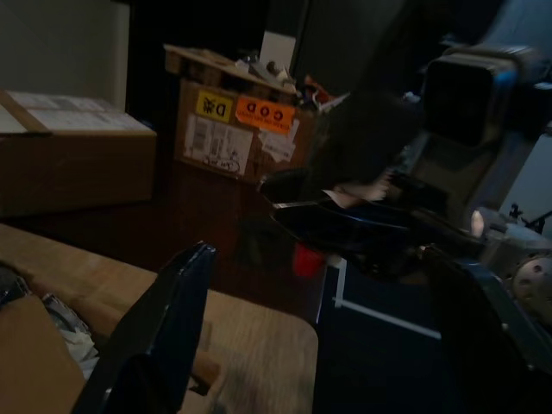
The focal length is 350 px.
camera distance: the point at (432, 216) less than the point at (504, 303)? True or false?
false
Can you tell if the point at (40, 352) is more than 38 centimeters away from the camera? True or false?
false
Range to the point at (110, 360)?
6.3 centimeters
What's the distance between the point at (110, 360) and the point at (504, 303)?
8.0 centimeters
I want to know how far the point at (281, 156) is from the camera.
77.6 centimeters
